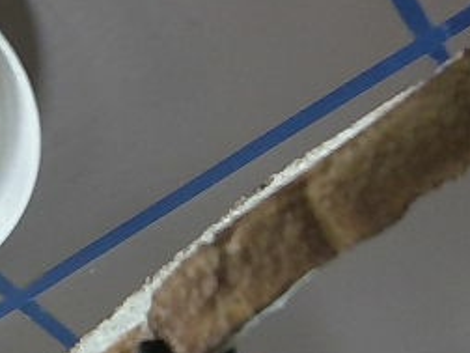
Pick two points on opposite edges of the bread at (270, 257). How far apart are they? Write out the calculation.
True size ≈ 1.7 cm
Opposite edges: (233, 209), (294, 287)
Size in the image = sqrt((294 - 233)^2 + (287 - 209)^2) = 99 px
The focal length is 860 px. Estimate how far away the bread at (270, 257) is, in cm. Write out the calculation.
Distance = focal length * true size / size in the image = 860 * 1.7 / 99 = 14.8 cm
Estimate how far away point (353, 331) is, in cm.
50.4
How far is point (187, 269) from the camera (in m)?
0.15
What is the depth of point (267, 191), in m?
0.15
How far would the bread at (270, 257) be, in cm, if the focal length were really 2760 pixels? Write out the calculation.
Distance = focal length * true size / size in the image = 2760 * 1.7 / 99 = 47.4 cm
